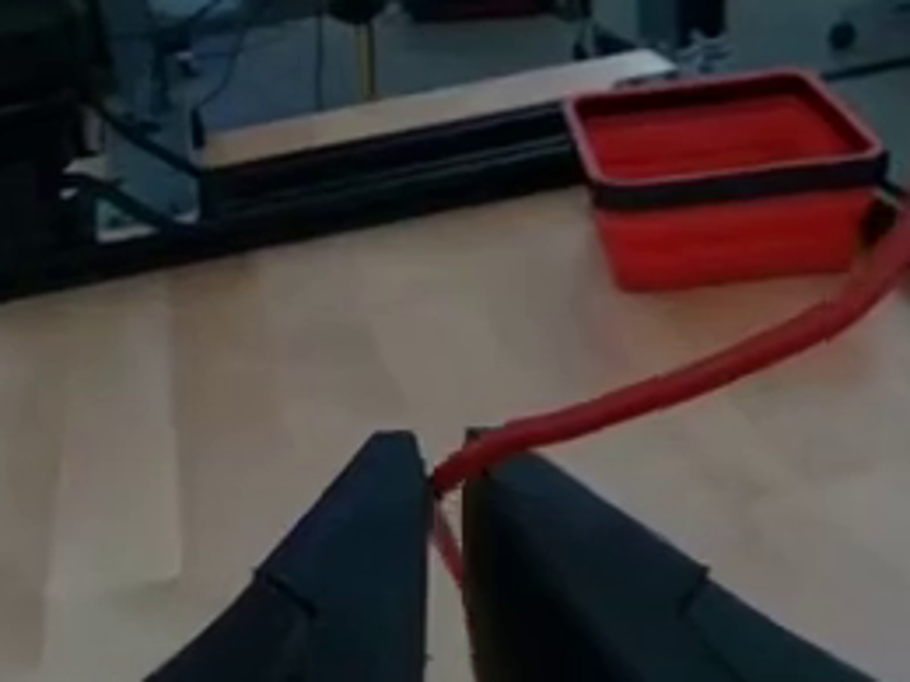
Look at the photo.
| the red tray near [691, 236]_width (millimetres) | 109 |
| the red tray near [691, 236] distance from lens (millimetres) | 447 |
